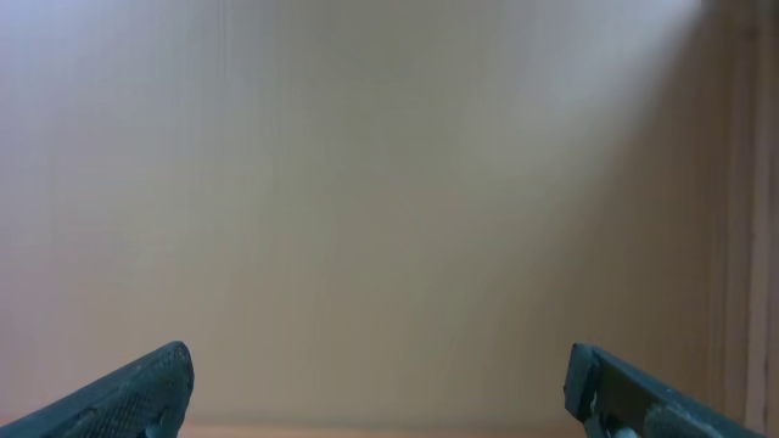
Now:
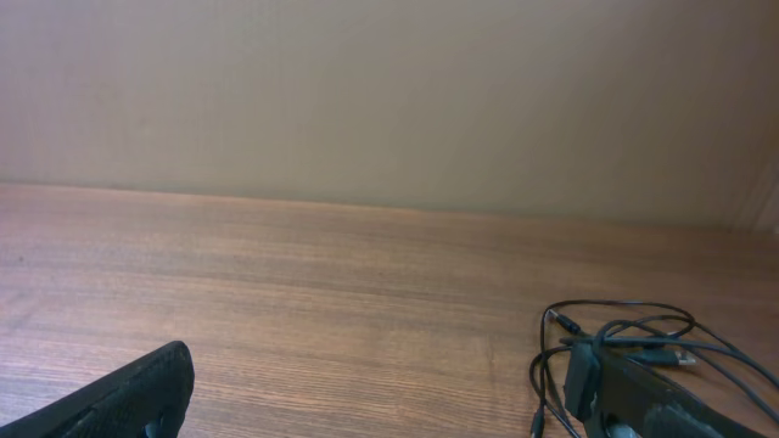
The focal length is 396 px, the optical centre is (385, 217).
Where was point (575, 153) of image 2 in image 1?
[541, 366]
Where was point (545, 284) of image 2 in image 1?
out of view
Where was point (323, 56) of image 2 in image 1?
[311, 295]
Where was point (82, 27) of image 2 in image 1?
[104, 279]
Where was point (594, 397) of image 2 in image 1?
on the gripper
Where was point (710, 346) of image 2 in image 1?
out of view
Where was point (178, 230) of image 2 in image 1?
out of view
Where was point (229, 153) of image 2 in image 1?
[220, 383]
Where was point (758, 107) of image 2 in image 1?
[682, 318]
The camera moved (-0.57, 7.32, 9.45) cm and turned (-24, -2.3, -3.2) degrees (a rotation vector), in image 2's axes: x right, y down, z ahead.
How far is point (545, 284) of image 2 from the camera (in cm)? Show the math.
Match in image 1: out of view, so can't triangulate
Depth ≈ 45.4 cm
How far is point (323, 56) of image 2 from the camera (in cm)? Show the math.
Match in image 1: (311, 295)
Lens distortion: small
With the camera's turn undone = (311, 295) rotated by (24, 2.3, 3.2) degrees = (327, 123)
Shift in y = 123 − 56 = 67 px
Pixels from centre = 123 − 217 = -94 px
Depth = (focal length × move down − pixels from centre × move ahead) ÷ shift = (396 × 7.32 − (-94) × 9.45) ÷ 67 = (2898.72 − (-888.3)) ÷ 67 = 3787.02 ÷ 67 = 56.5 cm
